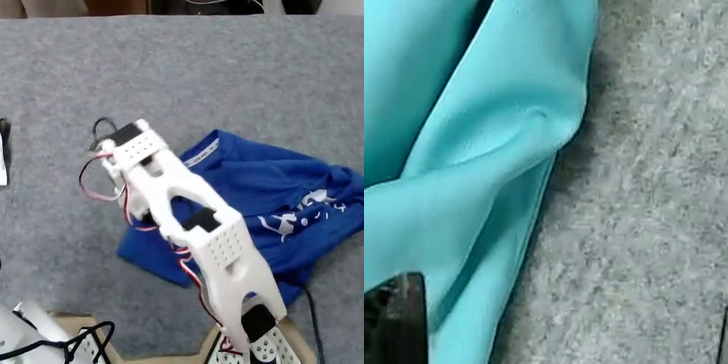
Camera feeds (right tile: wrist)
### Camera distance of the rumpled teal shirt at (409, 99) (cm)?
22.4

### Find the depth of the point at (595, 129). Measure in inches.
10.5

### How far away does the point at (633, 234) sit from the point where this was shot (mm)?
261

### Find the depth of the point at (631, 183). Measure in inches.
10.3

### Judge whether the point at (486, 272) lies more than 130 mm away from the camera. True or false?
true

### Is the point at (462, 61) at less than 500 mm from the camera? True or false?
true

